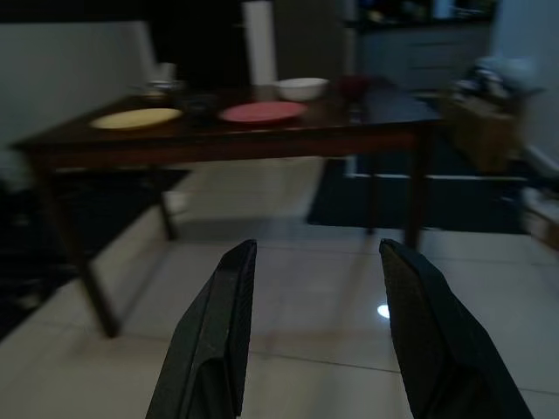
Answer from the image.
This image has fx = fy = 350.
Depth check: is the spot at pixel (400, 285) in front of the spot at pixel (227, 355) from the camera's point of view?
No

Along the viewing direction, how far away is the spot at pixel (79, 152)? Use millimeters. Just the number.
838

Find the difference in distance from the camera, the spot at pixel (154, 116) versus the spot at pixel (444, 394). Use millimeters. Just the number.
869

Does the spot at pixel (412, 230) appear closer to the camera than the spot at pixel (228, 336) in this picture?
No

